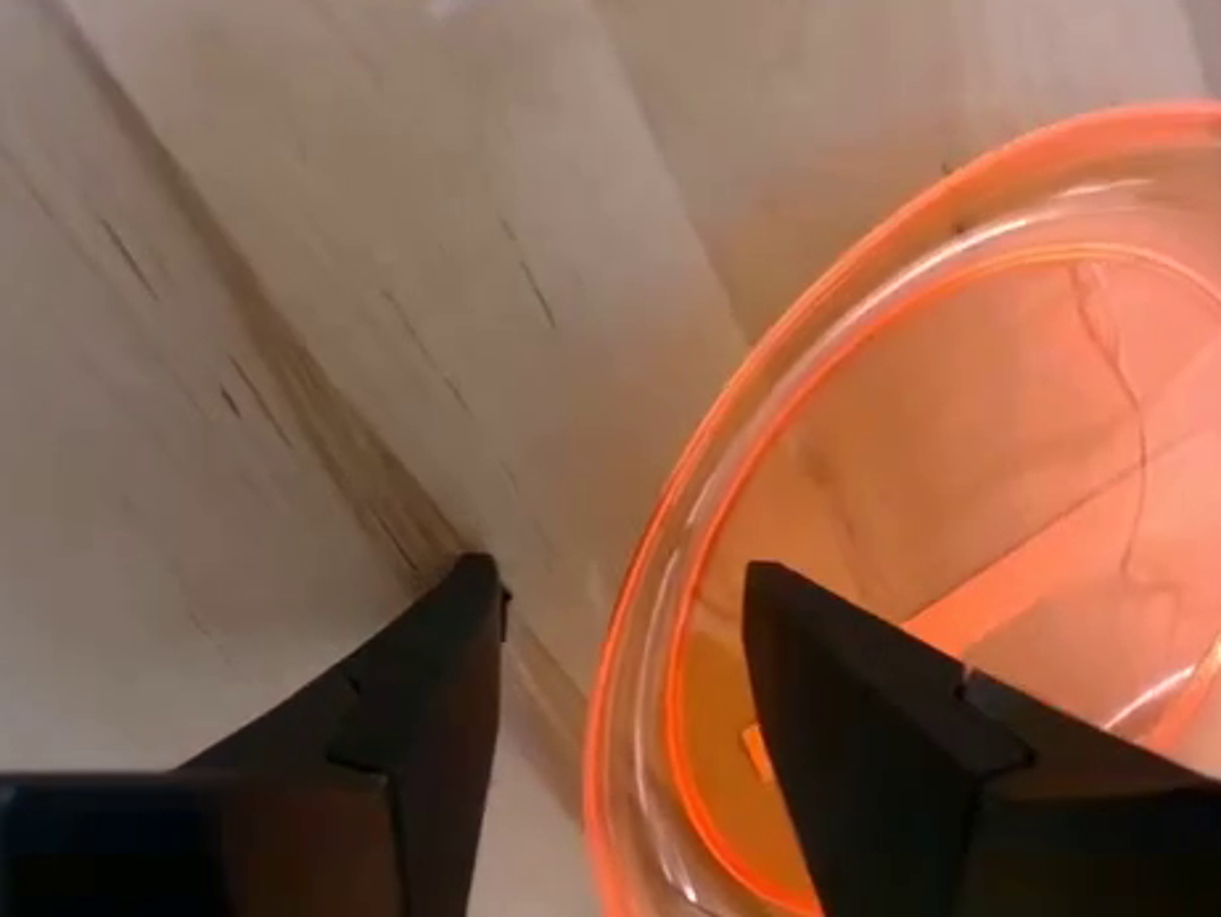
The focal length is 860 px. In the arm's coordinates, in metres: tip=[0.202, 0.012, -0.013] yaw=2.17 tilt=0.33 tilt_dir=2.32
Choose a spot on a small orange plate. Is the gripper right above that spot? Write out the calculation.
Small orange plate: pixel (984, 469)
Where the gripper would land: (617, 569)
Error right in the image ≈ 0.061 m
Error up in the image ≈ 0.008 m
Image right, in the arm's axes = (cos(yaw), sin(yaw)) = (cos(2.17), sin(2.17)) = (-0.564, 0.826)
Image up, in the arm's axes = (-sin(yaw), cos(yaw)) = (-0.826, -0.564)
Move = error right × image right + error up × image up = 0.061 × (-0.564, 0.826) + 0.008 × (-0.826, -0.564) = (-0.041, 0.046) m
New position = tip + move = (0.202, 0.012) + (-0.041, 0.046) = (0.161, 0.058) m
Distance to move = √((-0.041)² + 0.046²) = 0.062 m
Lined up (within 0.02 m)? 0.062 ≥ 0.02, so no
